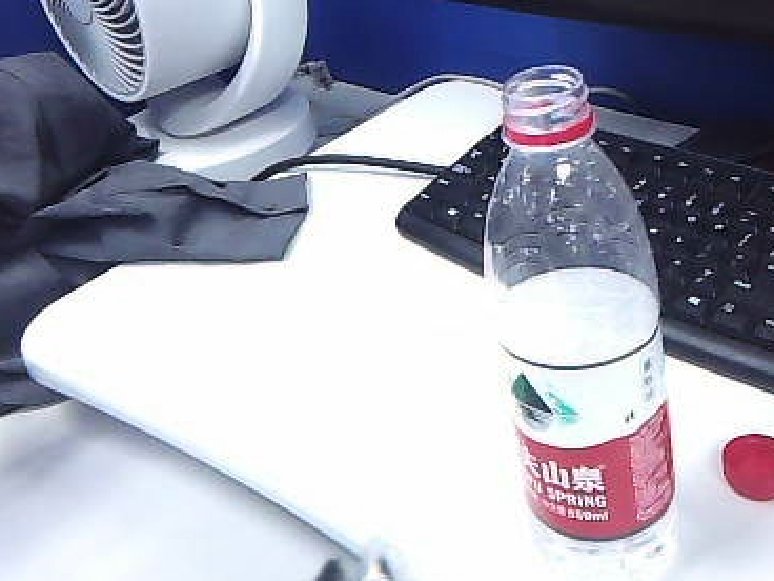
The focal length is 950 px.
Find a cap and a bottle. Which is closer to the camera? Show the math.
Cap: at (760, 468), depth ≈ 44.1 cm
Bottle: at (579, 327), depth ≈ 33.5 cm
Depths: 33.5 < 44.1
Closer: bottle
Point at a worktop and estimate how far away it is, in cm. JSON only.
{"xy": [392, 392], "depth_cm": 53.7}
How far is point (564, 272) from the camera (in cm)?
32.9
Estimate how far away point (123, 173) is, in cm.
71.8
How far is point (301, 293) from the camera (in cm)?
63.1
